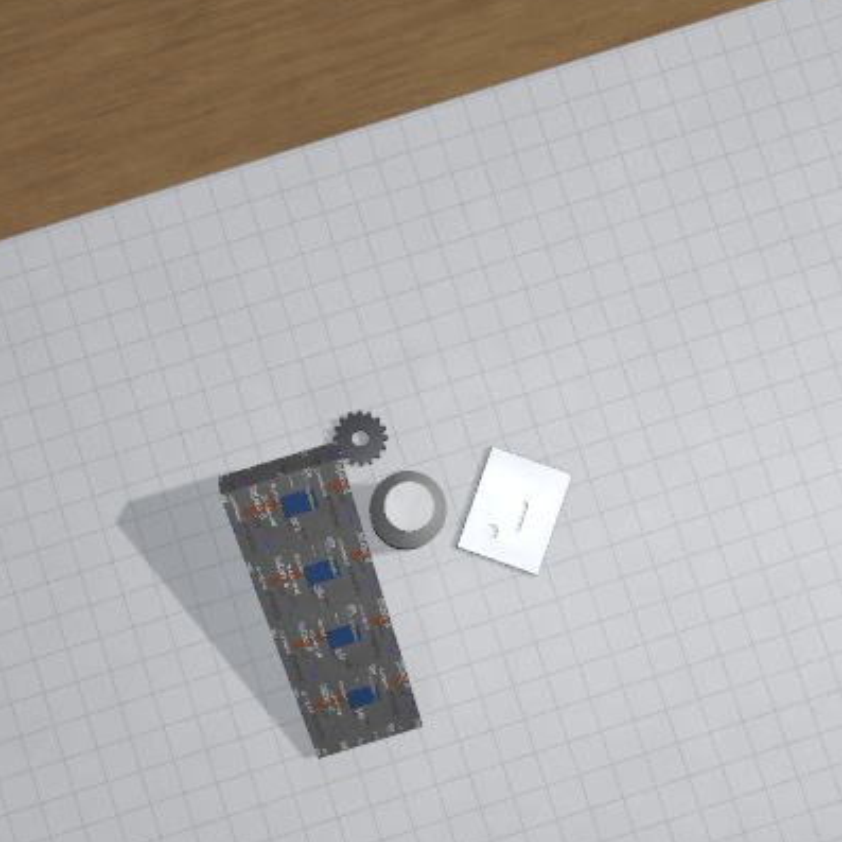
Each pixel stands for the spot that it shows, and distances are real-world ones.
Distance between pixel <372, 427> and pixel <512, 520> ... 116 millimeters
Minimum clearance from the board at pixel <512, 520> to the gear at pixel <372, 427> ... 69 millimeters
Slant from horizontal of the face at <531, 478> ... 0 degrees
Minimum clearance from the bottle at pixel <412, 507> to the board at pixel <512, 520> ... 16 millimeters
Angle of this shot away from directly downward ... 7 degrees
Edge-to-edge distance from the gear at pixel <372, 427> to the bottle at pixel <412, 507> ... 18 millimeters
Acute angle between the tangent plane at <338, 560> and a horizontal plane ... 35 degrees
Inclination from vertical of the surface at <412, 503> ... 90 degrees
